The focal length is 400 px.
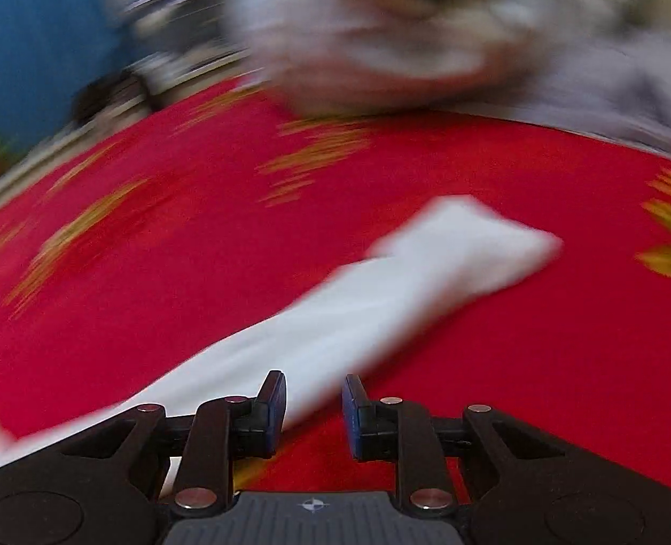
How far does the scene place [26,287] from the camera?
0.442 m

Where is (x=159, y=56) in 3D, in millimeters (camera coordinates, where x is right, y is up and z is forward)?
(-830, 1056, 1596)

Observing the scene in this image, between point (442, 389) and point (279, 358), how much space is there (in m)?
0.087

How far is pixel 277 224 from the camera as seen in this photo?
1.265ft

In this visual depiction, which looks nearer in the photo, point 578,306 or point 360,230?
point 578,306

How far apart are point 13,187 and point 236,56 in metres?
1.253

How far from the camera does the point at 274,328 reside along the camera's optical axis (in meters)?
0.237

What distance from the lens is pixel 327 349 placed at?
20.8 centimetres

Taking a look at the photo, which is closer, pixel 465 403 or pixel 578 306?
pixel 465 403

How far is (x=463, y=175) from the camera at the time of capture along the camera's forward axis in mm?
374

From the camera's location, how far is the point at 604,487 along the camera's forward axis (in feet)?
0.167

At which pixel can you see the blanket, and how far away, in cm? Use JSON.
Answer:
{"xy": [212, 230], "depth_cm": 41.1}

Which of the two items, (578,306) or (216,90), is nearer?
(578,306)

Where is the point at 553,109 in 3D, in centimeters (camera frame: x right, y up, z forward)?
(26.7, 19.9, 40.8)

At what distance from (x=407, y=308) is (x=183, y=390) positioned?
0.447 ft

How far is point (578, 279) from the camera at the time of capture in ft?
0.744

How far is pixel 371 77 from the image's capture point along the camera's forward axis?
18.05 inches

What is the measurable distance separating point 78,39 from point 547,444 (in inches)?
101.94
